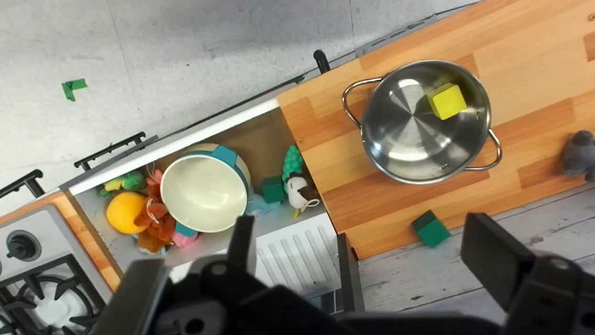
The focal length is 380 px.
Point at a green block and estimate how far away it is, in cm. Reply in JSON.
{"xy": [432, 229], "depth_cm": 49.5}
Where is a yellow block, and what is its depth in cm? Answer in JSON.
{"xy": [447, 101], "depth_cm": 42.9}
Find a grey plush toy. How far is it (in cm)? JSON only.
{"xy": [586, 152], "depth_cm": 43.9}
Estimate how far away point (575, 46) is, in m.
0.428
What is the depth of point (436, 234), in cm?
49.5
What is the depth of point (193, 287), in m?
0.111
